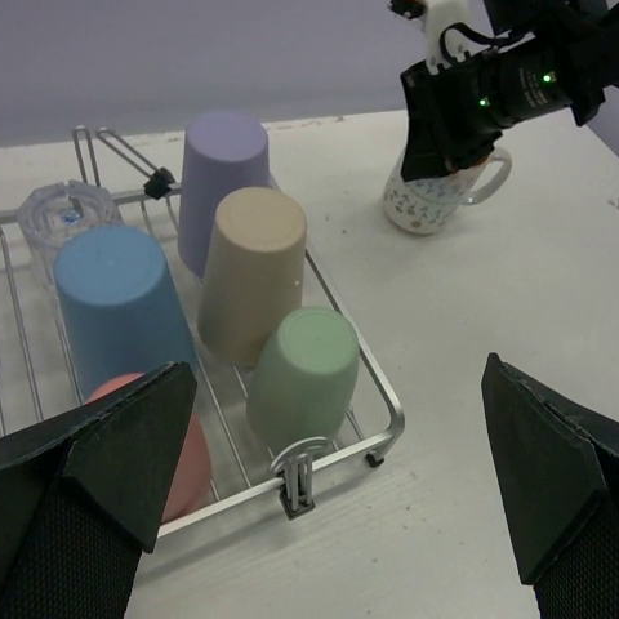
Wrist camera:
[request] If each half of the frame held a separate inventory, which half's inventory, left or right, would be missing the white flower-printed mug?
[reply] left
[request] Would a sideways shift to the camera's left take the gripper away from or toward the white flower-printed mug?
[reply] away from
